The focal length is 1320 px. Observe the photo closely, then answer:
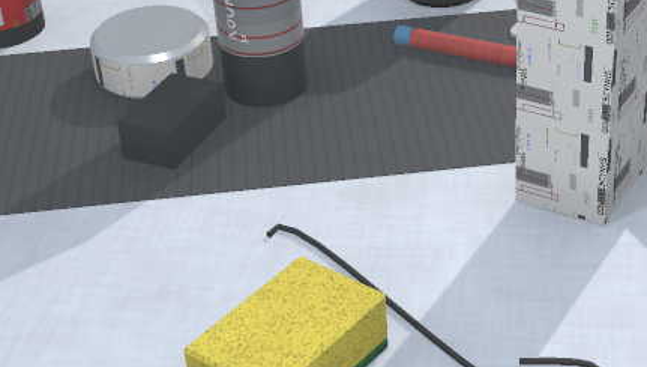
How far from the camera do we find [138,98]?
0.955 m

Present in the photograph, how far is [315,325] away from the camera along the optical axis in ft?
2.239

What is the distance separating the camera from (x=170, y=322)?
75.2 cm

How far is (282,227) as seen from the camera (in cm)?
81.2

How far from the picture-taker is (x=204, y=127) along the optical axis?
902 mm

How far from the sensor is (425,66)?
96.6 centimetres
